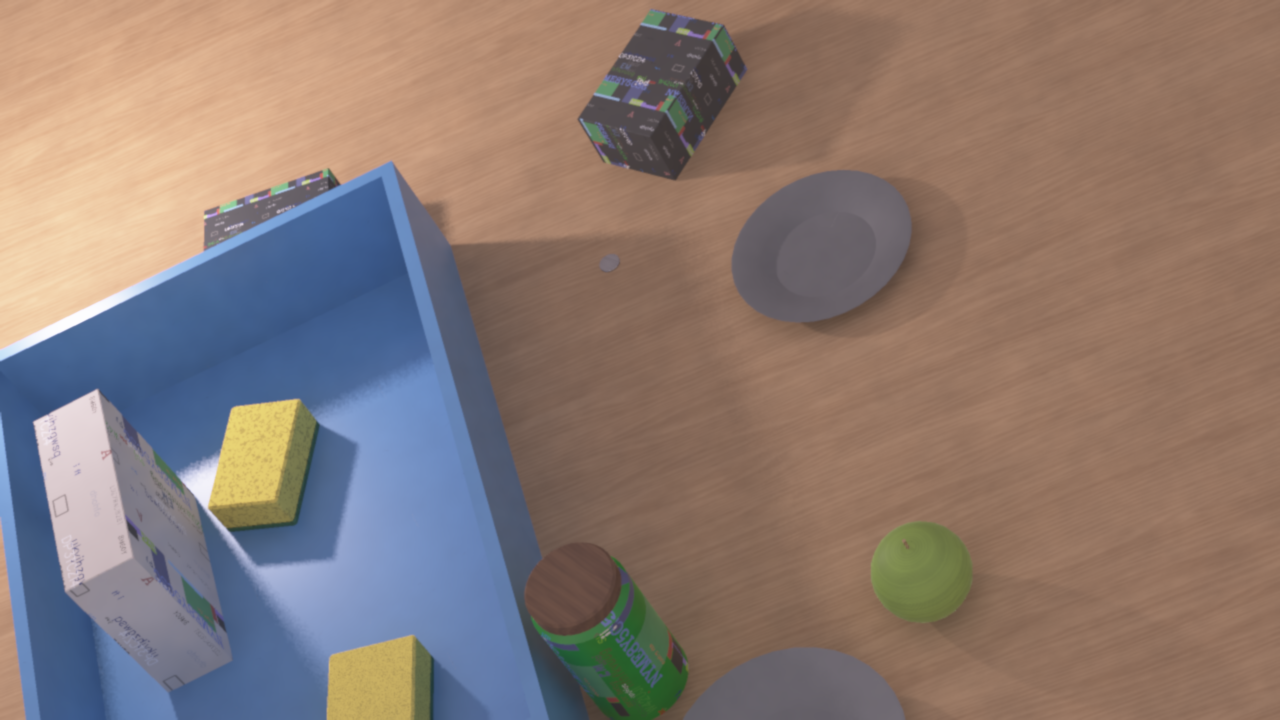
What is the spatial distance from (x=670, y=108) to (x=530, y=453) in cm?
32.2

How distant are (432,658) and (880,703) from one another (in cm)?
38.4

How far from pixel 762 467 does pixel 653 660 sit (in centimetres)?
21.5

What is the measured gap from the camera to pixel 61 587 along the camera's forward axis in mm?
2338

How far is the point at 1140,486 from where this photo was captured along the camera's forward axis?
2063mm

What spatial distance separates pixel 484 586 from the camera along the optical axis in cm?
223.4

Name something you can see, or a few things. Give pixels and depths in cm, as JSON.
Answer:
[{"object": "box", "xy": [131, 542], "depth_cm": 217.9}]

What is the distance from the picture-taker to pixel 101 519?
2201 millimetres

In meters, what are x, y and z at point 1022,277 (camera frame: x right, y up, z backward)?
(0.301, 0.065, -2.216)

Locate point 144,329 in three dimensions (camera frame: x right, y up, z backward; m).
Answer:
(-0.429, 0.026, -2.438)

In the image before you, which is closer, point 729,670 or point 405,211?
point 729,670

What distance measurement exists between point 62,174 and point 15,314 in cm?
16.7

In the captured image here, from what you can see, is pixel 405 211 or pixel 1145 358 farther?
pixel 405 211

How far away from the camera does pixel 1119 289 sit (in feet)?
7.133

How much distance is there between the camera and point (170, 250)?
8.548 feet

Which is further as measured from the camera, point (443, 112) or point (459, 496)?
point (443, 112)

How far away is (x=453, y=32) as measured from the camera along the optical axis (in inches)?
103.70

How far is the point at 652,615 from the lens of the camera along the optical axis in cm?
205.8
